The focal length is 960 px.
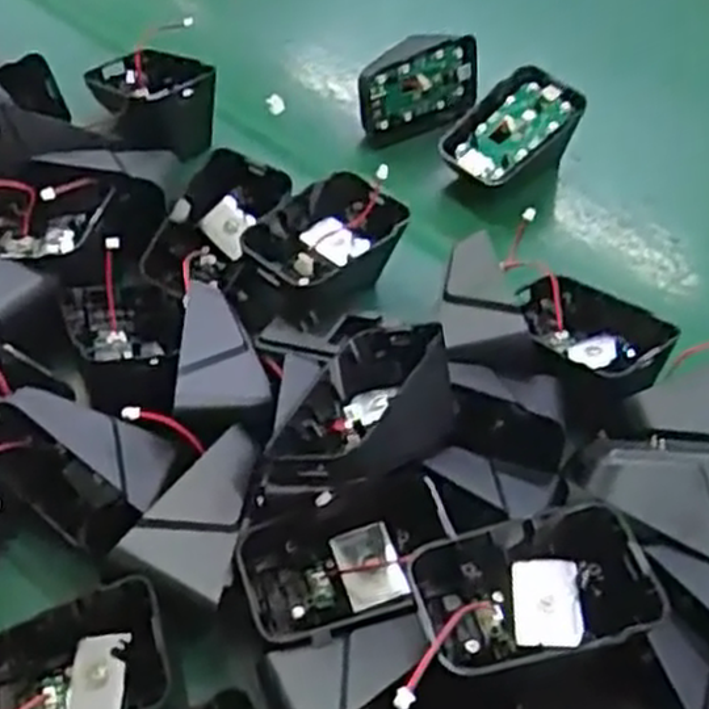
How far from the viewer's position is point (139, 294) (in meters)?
0.410

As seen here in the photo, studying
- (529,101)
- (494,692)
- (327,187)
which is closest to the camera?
(494,692)

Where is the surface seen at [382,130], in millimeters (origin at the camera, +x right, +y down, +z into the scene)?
(15, -119, 510)

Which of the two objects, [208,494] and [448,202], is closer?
[208,494]

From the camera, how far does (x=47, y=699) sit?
305mm

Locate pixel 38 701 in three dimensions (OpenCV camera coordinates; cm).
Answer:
(-9.9, 10.9, 29.9)

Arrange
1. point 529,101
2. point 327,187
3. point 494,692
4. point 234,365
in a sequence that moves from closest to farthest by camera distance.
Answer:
point 494,692, point 234,365, point 327,187, point 529,101

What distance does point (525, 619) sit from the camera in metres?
0.285

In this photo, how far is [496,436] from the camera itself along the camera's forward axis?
1.183 feet

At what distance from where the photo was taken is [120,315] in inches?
15.92

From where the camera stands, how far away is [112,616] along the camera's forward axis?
0.309m

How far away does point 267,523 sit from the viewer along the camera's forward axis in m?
0.325

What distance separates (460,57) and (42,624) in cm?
35.1

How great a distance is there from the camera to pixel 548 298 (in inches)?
16.41

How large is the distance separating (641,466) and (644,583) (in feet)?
0.148

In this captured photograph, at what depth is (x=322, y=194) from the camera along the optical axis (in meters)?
0.417

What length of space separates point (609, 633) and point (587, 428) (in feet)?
0.321

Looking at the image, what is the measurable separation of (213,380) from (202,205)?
10.9cm

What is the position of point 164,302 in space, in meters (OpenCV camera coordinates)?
(-0.080, -0.022, 0.407)

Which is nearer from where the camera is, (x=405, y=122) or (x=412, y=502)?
(x=412, y=502)

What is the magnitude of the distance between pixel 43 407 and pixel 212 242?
0.426 feet

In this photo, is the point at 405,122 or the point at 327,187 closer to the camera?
the point at 327,187

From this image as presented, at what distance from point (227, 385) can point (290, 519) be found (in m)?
0.058
